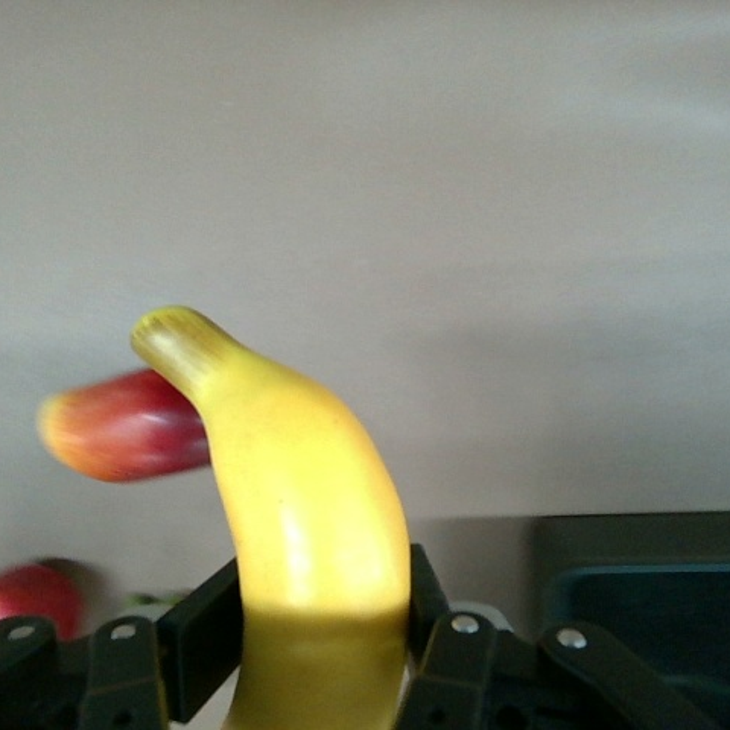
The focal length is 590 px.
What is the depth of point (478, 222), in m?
0.36
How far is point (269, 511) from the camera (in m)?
0.12
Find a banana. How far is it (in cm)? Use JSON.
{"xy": [315, 516], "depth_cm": 12.3}
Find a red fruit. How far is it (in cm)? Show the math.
Pixel: (128, 426)
Edges: (110, 380), (133, 480)
Apparent size = √((133 - 110)² + (480 - 380)²) = 103 px
Physical size ≈ 5.8 cm
Distance from the camera = focal length × physical size / apparent size = 590 × 5.8 / 103 = 33.2 cm
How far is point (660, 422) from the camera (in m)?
0.36
